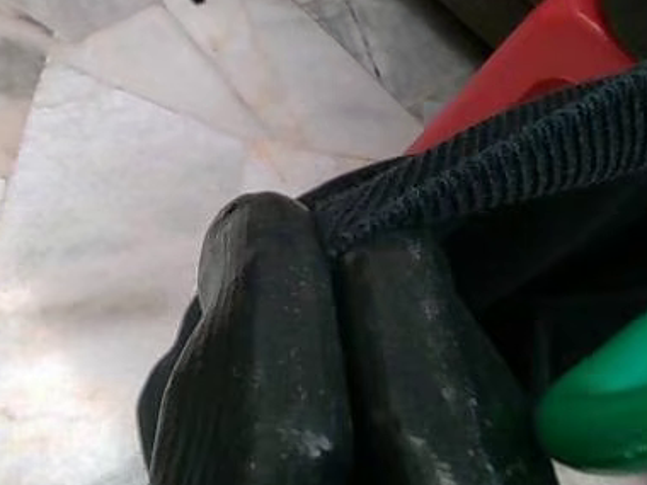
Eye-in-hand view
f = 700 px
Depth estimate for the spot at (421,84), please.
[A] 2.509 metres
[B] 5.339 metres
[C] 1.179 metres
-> C
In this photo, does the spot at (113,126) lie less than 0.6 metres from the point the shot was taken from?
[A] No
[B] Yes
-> A
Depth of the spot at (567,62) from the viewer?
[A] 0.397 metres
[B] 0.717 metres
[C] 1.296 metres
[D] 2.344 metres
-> B
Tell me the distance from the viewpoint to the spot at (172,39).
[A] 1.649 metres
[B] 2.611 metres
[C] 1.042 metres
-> C
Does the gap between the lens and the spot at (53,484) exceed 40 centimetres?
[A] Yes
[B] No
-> A
